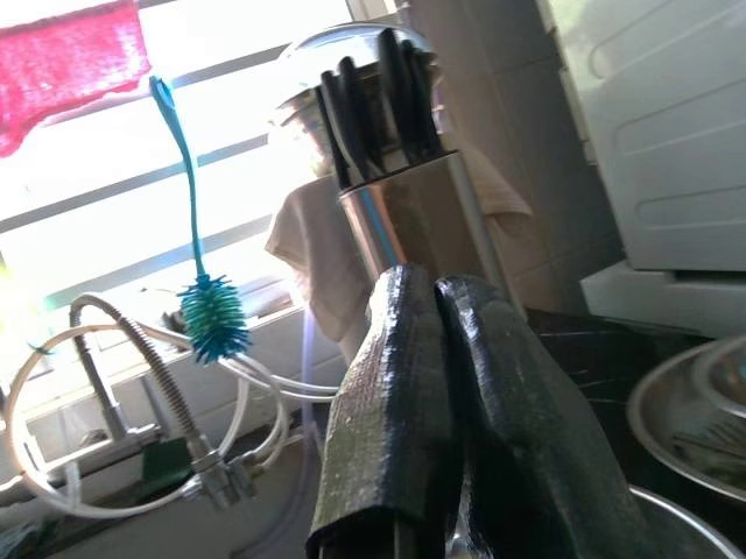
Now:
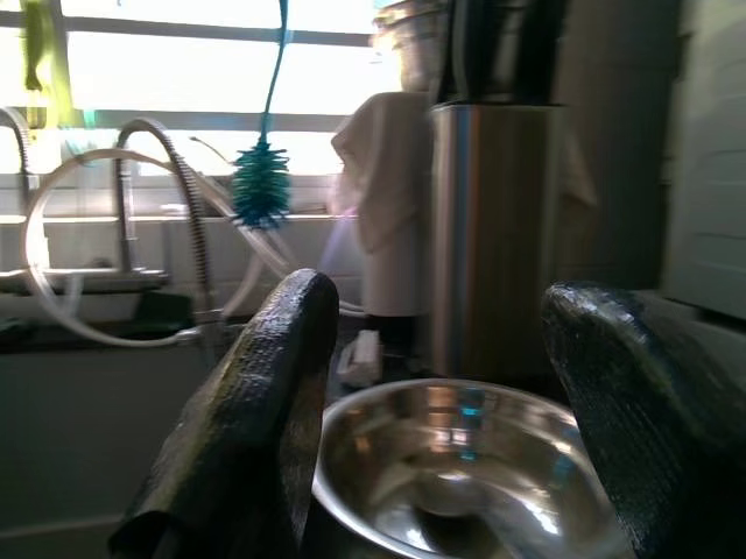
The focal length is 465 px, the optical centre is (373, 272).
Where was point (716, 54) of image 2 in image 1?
[581, 42]
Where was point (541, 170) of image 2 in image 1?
[458, 214]
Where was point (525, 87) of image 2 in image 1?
[412, 147]
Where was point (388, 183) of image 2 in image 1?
[330, 269]
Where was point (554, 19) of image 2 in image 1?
[416, 76]
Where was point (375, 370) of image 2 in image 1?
hidden
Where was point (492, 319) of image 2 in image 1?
hidden
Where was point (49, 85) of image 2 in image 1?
out of view
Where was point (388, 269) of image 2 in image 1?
hidden
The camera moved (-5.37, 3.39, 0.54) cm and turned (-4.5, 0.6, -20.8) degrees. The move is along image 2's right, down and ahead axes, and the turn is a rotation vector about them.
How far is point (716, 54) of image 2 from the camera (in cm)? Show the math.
Same point in image 1: (581, 42)
Lens distortion: small
Without the rotation = (581, 42) rotated by (4.5, -0.6, 20.8) degrees = (659, 89)
Disparity in x = 659 − 716 = -57 px
Pixels from centre = 659 − 373 = 286 px
Depth = (focal length × move right − pixels from centre × move ahead) ÷ disparity = (465 × (-5.37) − 286 × 0.54) ÷ (-57) = (-2497.05 − 154.44) ÷ (-57) = -2651.49 ÷ (-57) = 46.5 cm
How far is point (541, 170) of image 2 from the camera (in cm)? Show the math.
Same point in image 1: (458, 214)
Lens distortion: small
Without the rotation = (458, 214) rotated by (4.5, -0.6, 20.8) degrees = (476, 211)
Disparity in x = 476 − 541 = -65 px
Pixels from centre = 476 − 373 = 103 px
Depth = (focal length × move right − pixels from centre × move ahead) ÷ disparity = (465 × (-5.37) − 103 × 0.54) ÷ (-65) = (-2497.05 − 55.62) ÷ (-65) = -2552.67 ÷ (-65) = 39.3 cm
